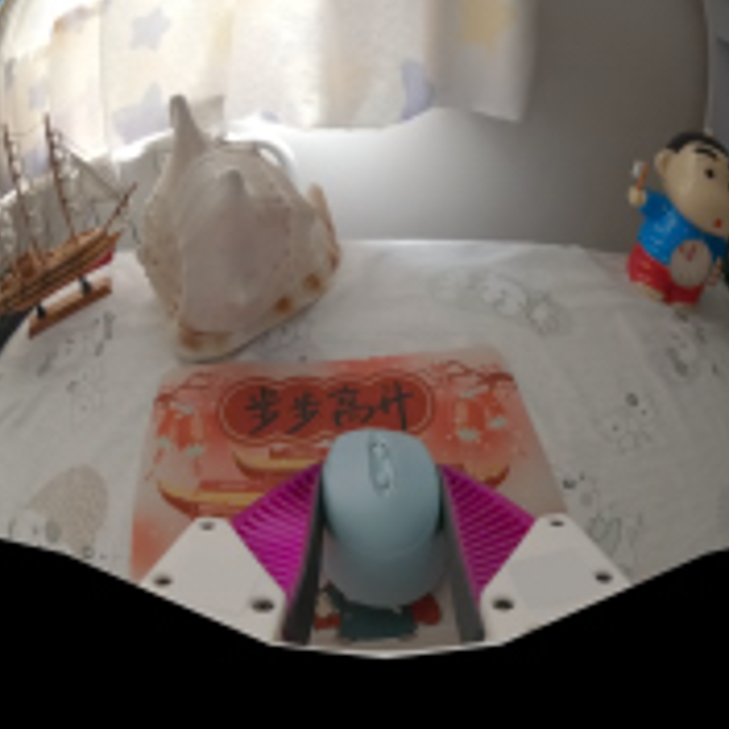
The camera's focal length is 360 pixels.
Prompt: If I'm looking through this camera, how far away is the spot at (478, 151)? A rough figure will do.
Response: 492 millimeters

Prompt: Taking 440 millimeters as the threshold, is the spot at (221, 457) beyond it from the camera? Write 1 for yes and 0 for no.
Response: 0

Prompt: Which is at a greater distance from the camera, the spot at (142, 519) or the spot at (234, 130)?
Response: the spot at (234, 130)

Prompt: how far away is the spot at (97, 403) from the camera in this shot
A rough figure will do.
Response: 229 millimeters

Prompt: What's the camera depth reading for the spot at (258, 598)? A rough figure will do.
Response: 70 millimeters

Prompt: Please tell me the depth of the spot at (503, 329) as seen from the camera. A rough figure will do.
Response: 289 millimeters

